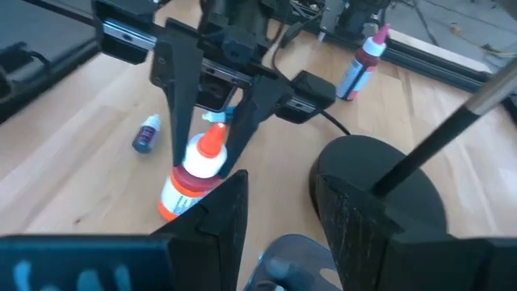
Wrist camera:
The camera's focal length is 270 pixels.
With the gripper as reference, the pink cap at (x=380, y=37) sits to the right.
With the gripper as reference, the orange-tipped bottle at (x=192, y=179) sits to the left.
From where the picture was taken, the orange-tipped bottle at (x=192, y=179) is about 17.8 cm away.
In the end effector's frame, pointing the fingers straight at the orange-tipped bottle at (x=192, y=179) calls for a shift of 5.5 cm left and 2.9 cm down.
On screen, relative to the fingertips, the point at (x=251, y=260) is lower.
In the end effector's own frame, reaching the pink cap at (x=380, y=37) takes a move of 15.2 cm right, 6.6 cm up and 28.3 cm forward.
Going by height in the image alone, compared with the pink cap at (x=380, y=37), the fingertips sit lower.
